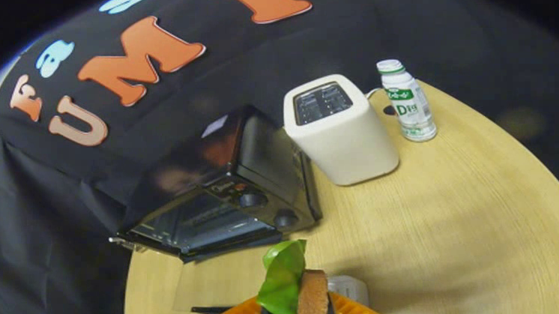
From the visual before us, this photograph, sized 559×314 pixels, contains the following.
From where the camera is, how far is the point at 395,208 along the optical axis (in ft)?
1.03

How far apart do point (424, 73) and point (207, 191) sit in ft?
2.12

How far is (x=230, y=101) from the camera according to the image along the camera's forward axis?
0.66 metres

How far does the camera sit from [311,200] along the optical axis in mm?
375

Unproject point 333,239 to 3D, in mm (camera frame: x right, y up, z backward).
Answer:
(80, -138, -330)

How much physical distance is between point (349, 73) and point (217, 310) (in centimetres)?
69.2

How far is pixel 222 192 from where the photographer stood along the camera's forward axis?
11.21 inches

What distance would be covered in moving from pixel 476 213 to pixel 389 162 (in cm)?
16.5

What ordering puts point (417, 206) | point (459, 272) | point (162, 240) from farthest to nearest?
1. point (162, 240)
2. point (417, 206)
3. point (459, 272)

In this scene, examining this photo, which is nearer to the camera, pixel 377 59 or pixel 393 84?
pixel 393 84

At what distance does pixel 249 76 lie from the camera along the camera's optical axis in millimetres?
616

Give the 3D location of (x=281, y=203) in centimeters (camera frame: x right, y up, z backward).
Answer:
(0.2, -6.8, -30.7)

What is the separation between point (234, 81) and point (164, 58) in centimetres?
22.2

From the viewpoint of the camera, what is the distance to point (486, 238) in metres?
0.20

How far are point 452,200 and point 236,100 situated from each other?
586 mm

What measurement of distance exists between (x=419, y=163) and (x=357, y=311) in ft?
1.08

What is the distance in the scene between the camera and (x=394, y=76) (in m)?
0.33

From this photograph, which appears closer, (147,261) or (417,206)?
(417,206)

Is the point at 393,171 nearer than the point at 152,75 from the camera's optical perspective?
Yes

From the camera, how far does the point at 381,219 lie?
0.31 metres

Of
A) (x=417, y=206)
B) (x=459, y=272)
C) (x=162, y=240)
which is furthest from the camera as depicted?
(x=162, y=240)

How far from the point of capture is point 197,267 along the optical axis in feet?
1.48

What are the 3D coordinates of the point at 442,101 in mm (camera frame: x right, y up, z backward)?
(353, 166, -438)
